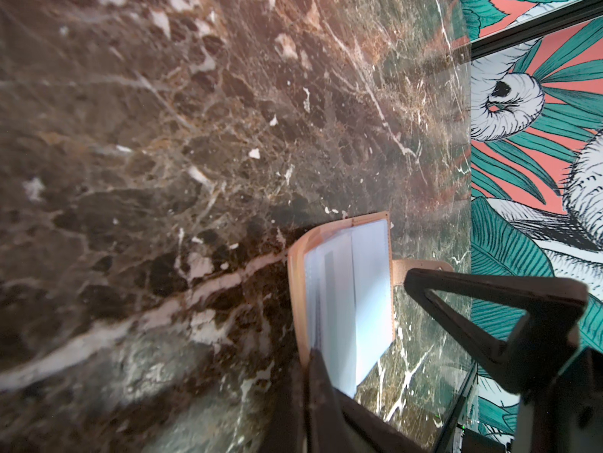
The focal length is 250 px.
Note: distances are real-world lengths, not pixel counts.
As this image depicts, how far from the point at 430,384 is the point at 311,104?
13.84 inches

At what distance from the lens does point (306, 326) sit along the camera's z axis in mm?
99

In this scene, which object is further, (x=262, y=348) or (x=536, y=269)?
(x=536, y=269)

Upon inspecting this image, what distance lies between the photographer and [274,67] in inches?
4.84

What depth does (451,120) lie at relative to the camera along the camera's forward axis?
431 mm

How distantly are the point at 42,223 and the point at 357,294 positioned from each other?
154mm

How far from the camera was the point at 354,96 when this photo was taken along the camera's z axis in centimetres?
18.1

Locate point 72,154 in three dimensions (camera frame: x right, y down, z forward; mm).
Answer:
(-62, -18, 69)

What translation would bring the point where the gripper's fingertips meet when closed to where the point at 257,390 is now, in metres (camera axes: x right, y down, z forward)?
(-0.020, 0.020, 0.021)

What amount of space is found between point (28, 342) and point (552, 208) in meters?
0.80

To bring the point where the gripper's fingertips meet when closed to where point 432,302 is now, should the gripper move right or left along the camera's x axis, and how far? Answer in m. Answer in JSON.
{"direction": "right", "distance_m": 0.081}

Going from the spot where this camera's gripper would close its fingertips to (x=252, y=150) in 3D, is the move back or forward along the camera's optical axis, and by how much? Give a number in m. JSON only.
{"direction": "forward", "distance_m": 0.018}

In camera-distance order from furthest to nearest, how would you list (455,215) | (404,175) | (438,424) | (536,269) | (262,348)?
(536,269)
(455,215)
(438,424)
(404,175)
(262,348)

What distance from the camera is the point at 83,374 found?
2.81 inches

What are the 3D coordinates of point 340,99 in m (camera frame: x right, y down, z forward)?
(0.026, -0.080, 0.167)

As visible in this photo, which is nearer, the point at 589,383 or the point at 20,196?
the point at 20,196

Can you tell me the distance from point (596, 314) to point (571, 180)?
0.26m

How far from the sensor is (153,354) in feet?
0.28

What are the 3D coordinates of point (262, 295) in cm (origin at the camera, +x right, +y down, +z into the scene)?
(-1.8, 2.9, 11.8)

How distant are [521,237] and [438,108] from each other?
425 millimetres

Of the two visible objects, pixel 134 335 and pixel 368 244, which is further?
pixel 368 244

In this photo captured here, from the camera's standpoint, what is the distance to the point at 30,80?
63 millimetres

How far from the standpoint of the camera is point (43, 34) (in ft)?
0.21

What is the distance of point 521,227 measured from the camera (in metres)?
0.59

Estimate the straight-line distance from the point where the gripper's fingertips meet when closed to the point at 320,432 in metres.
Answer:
0.04

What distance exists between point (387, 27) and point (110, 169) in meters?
0.26

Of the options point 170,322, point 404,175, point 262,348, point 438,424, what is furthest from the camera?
point 438,424
